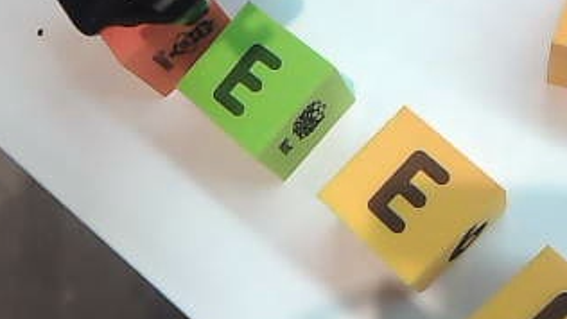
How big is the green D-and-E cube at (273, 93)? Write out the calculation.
Physical size ≈ 6.4 cm
Endpoints: (215, 42), (322, 136)
Apparent size = √((322 - 215)² + (136 - 42)²) = 142 px
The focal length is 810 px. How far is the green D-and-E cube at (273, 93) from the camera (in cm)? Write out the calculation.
Depth = focal length × physical size / apparent size = 810 × 6.4 / 142 = 36.5 cm
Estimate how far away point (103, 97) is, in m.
0.425
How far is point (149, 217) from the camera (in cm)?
39.9
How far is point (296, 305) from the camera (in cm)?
36.3
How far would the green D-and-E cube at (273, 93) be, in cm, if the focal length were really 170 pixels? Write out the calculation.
Depth = focal length × physical size / apparent size = 170 × 6.4 / 142 = 7.7 cm
